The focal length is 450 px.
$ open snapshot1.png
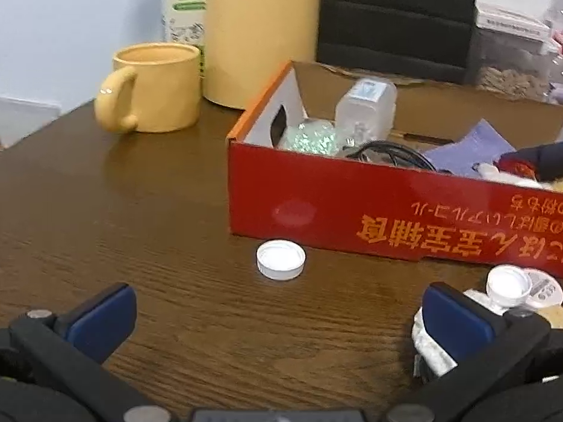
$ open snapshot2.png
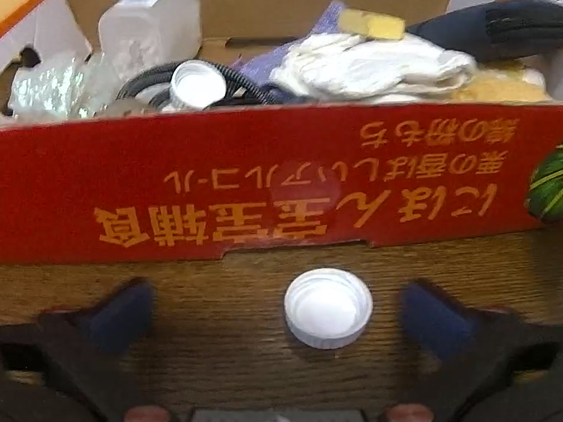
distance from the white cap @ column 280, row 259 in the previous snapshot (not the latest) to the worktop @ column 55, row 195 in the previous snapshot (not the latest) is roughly 0.20 m
